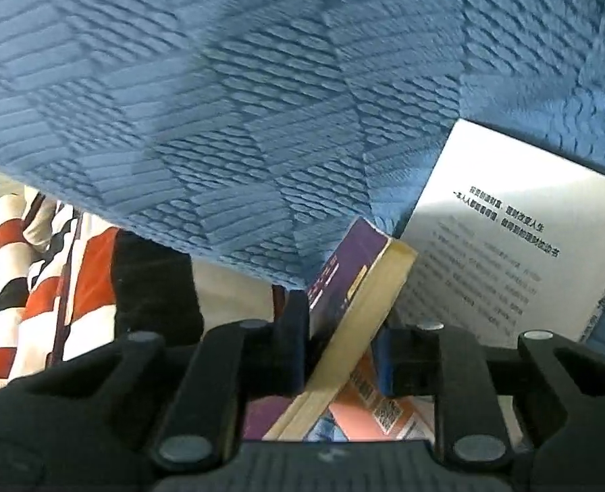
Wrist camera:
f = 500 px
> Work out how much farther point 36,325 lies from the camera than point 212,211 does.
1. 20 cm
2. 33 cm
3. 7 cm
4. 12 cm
2. 33 cm
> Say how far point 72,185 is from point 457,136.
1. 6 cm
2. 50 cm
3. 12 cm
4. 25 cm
4. 25 cm
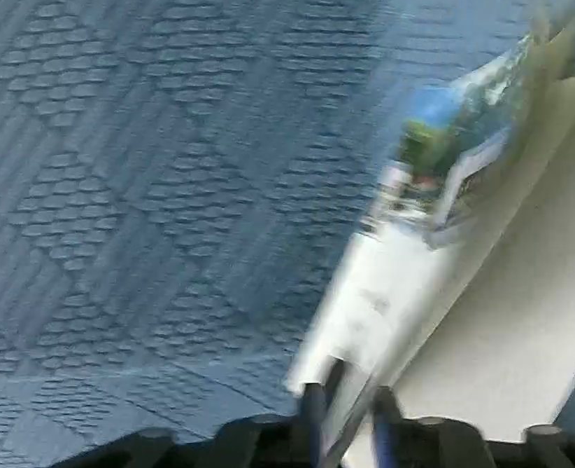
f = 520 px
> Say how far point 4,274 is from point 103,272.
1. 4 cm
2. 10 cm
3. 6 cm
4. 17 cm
3. 6 cm
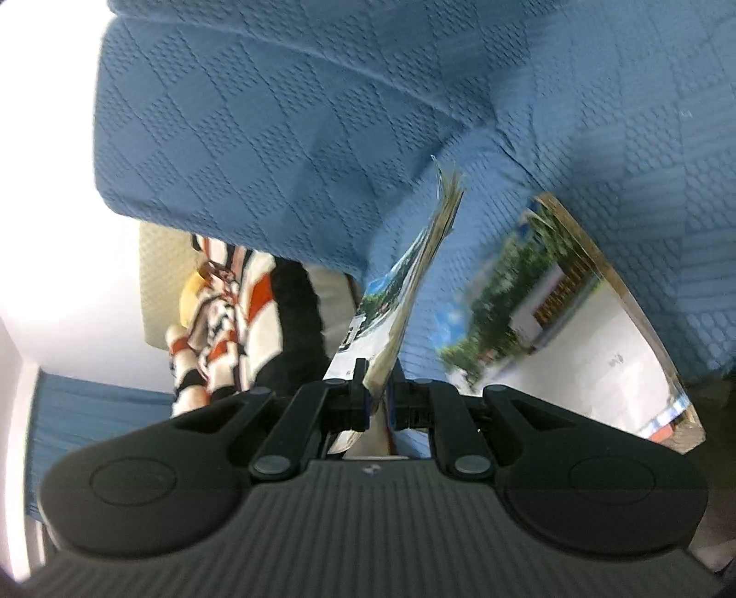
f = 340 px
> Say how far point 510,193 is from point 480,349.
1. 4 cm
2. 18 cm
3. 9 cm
2. 18 cm
